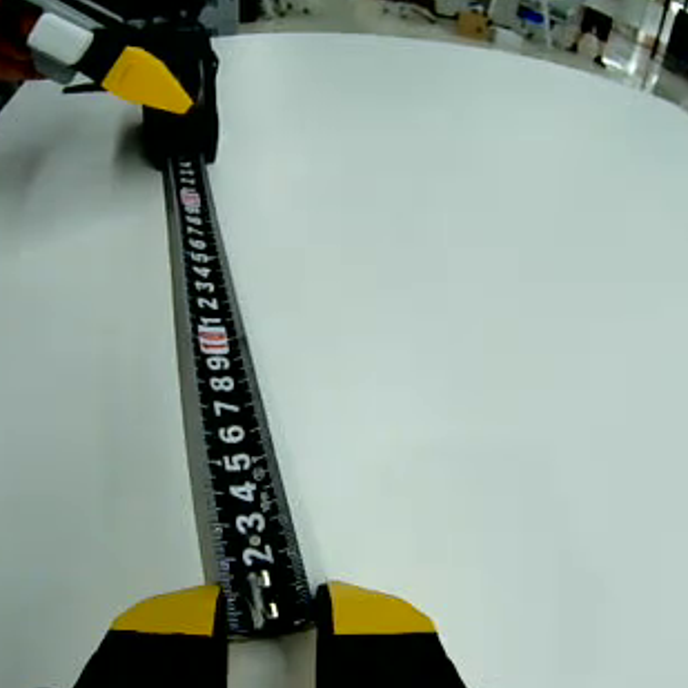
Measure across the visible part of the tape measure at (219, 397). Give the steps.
Actual span: about 2.5 cm
Edge pixels: (186, 406), (258, 388)
Span in pixels = sqrt((258 - 186)^2 + (406 - 388)^2) = 74 px
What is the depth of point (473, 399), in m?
0.16
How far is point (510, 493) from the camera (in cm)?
14.0
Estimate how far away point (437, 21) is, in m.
3.28
